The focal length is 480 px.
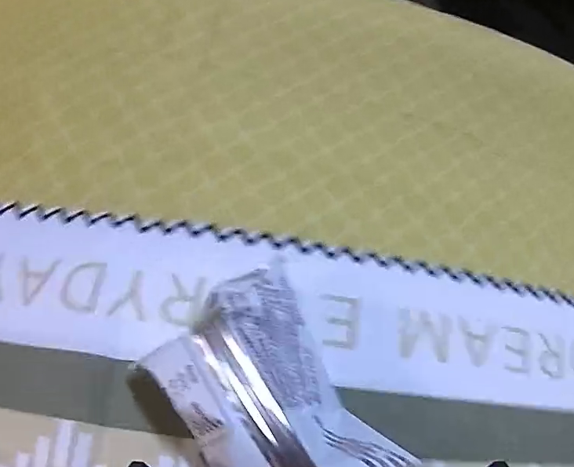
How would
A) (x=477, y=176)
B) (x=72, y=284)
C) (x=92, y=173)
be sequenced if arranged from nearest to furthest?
(x=72, y=284), (x=92, y=173), (x=477, y=176)

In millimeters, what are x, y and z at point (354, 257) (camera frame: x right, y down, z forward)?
(26, 9, 187)

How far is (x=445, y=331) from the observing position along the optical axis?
0.177 metres

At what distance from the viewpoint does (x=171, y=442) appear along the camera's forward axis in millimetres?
145

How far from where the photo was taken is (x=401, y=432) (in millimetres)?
156

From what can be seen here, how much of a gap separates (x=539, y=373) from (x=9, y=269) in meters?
0.218

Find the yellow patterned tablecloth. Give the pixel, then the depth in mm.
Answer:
(244, 114), 210 mm

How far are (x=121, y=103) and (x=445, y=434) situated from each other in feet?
0.632

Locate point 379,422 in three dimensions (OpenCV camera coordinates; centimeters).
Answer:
(3.2, 6.5, 15.6)

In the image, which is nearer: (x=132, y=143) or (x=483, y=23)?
(x=132, y=143)

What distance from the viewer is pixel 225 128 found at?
0.206m

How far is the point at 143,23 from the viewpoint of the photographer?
0.736ft

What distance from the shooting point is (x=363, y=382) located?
6.40 inches

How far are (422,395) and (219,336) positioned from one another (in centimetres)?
8.0

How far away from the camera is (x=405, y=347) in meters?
0.171

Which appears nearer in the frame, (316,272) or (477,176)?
(316,272)

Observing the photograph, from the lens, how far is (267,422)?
12.6 centimetres

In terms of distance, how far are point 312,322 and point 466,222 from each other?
0.278 ft
